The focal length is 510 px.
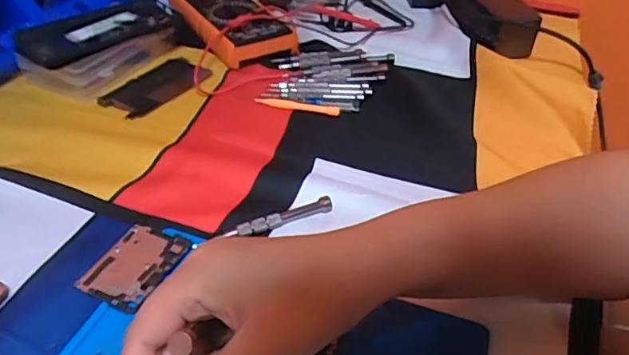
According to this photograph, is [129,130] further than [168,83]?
No

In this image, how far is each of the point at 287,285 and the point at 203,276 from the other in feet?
0.125

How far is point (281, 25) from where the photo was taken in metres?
0.555

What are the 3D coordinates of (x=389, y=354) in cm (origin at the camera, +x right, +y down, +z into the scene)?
(4.3, 10.3, 29.9)

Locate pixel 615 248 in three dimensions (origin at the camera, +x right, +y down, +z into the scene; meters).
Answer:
(0.176, 0.041, 0.301)

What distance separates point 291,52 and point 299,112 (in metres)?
0.105

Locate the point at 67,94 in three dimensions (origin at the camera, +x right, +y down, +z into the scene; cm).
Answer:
(-23.9, -8.0, 49.7)

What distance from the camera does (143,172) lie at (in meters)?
0.417

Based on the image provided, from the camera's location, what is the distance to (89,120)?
0.466 meters

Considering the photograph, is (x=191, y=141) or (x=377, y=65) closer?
(x=191, y=141)

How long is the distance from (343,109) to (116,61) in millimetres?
240

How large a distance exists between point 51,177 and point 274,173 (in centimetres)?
17.3

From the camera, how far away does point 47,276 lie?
1.088ft

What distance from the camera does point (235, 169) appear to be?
1.383 feet

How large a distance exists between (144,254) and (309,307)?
162 millimetres

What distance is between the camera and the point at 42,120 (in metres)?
0.462

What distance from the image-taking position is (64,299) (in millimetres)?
316

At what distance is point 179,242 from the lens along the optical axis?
13.98 inches

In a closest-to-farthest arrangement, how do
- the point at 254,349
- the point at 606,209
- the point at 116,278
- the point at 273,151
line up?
the point at 254,349 → the point at 606,209 → the point at 116,278 → the point at 273,151

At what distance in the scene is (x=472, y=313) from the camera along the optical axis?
32.1 centimetres

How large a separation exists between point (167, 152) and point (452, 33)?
0.360 m

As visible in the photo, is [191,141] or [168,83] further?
[168,83]

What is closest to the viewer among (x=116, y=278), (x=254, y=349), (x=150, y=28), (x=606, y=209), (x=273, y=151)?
(x=254, y=349)
